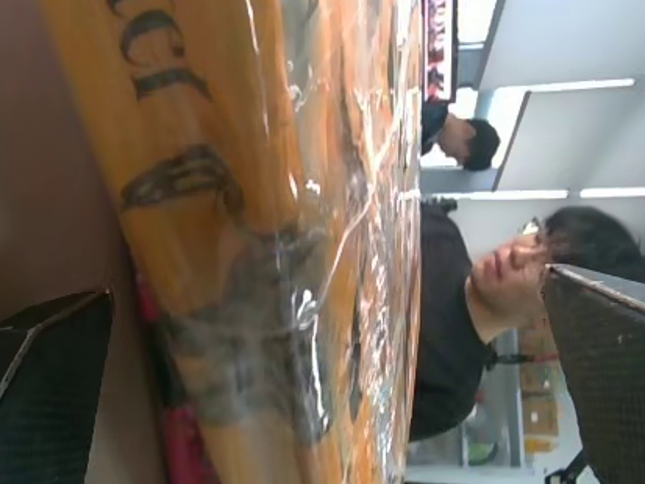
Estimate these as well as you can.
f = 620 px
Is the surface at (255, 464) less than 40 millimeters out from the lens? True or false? False.
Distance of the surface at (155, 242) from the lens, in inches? Around 2.9 inches.
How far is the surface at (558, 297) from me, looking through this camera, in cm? Around 10.1 centimeters.
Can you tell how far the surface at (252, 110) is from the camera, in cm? Around 6.3 centimeters.
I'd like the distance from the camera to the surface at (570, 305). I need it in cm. Around 9.6 centimeters.
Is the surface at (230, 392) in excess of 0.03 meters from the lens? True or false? True.
